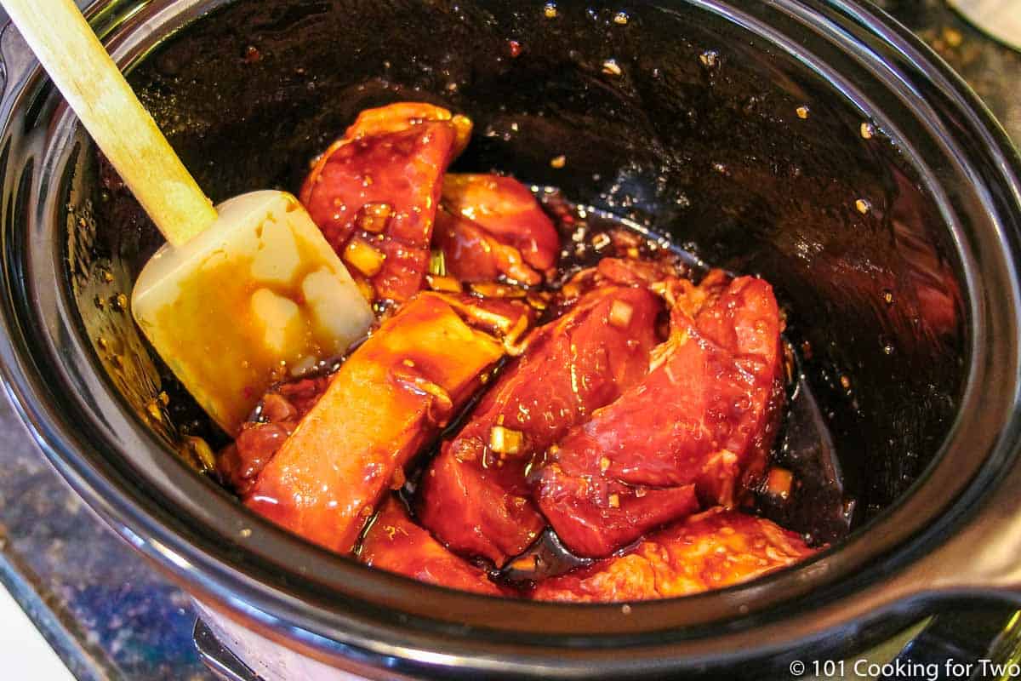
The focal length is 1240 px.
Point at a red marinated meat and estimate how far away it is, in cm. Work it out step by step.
Pixel: (684, 561)
Endpoints: (531, 595), (798, 536)
Span in the image = sqrt((798 - 531)^2 + (595 - 536)^2) = 273 px
Physical span: about 9.5 cm
Distance = focal length * physical span / span in the image = 1240 * 9.5 / 273 = 43.2 cm
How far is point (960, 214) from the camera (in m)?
0.424
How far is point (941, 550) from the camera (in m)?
0.345
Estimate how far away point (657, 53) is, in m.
0.513
